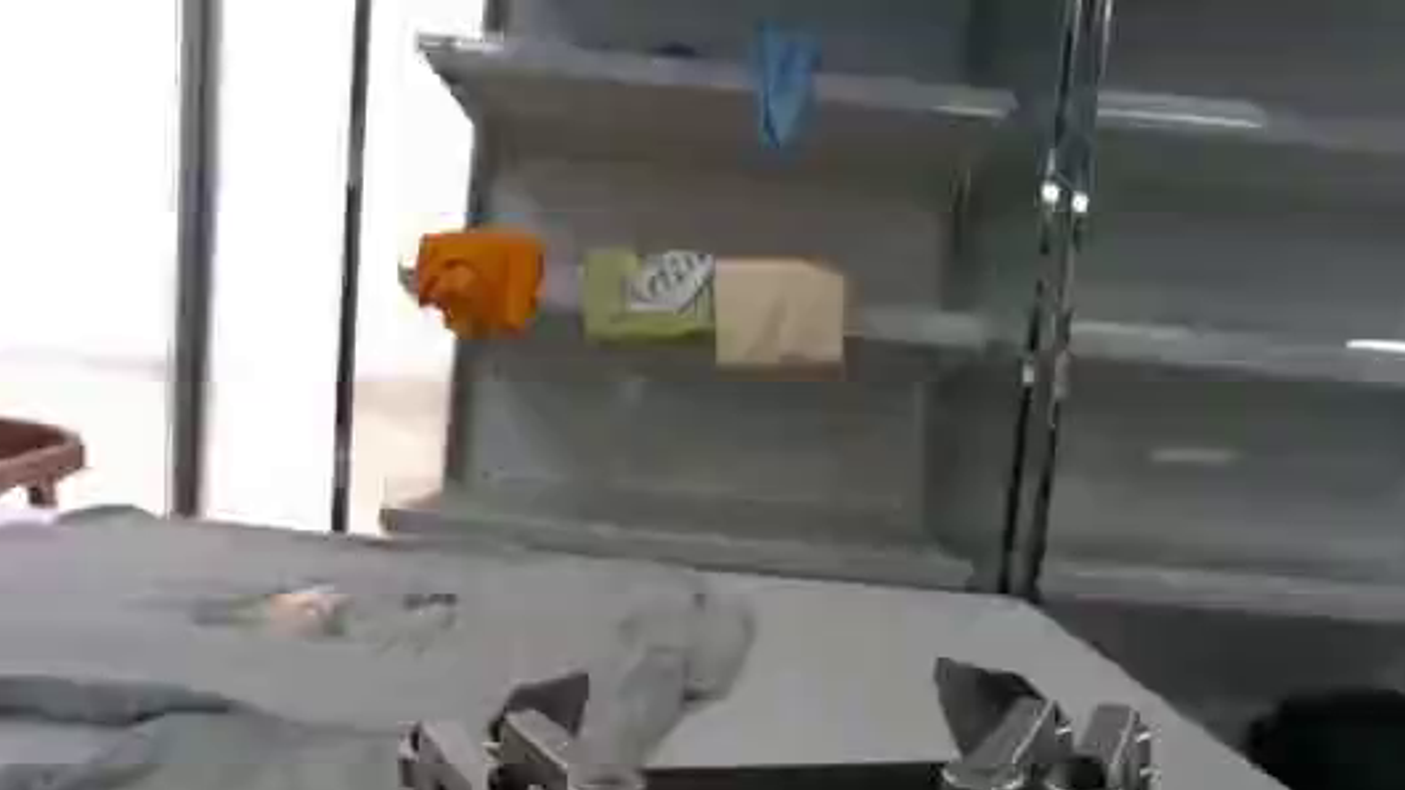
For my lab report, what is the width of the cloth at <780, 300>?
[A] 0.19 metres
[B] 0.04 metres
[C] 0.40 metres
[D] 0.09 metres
A

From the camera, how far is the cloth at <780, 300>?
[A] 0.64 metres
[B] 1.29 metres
B

